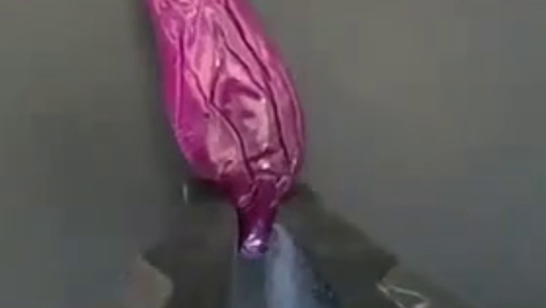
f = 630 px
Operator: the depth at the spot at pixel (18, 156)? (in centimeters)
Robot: 10.7 centimeters
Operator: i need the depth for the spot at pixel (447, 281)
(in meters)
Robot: 0.116 meters
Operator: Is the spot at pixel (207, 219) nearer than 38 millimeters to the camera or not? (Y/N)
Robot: N
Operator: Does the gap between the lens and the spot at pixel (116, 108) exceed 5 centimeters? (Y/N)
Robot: Y
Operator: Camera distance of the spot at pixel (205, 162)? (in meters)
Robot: 0.100 meters
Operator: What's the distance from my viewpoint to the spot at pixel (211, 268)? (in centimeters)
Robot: 7.3 centimeters
